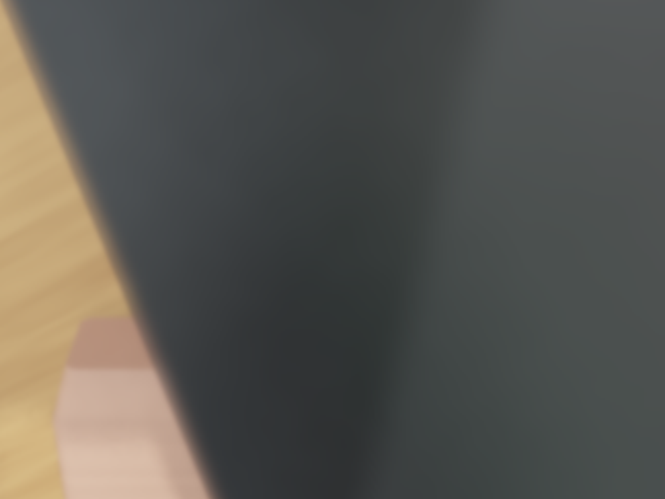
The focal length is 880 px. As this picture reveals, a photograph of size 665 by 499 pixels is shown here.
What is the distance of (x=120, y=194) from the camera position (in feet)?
0.110

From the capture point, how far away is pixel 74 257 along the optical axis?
0.090 meters

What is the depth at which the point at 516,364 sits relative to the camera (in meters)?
0.038

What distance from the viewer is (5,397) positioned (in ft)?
0.318

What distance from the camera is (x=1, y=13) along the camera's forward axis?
0.079 meters

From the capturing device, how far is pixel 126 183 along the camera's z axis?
0.033 metres

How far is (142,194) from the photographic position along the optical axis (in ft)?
0.110

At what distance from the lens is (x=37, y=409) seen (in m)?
0.098
